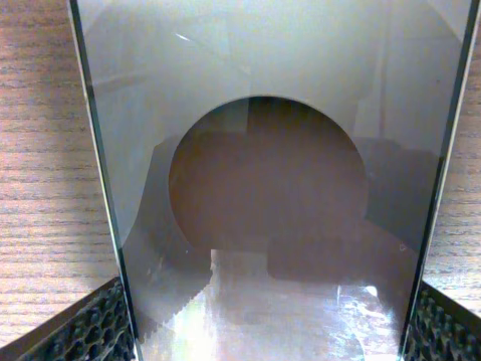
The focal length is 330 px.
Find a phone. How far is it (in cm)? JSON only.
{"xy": [273, 106], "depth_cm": 7.6}
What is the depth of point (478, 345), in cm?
6.1
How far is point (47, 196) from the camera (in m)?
0.087
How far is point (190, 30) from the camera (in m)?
0.070
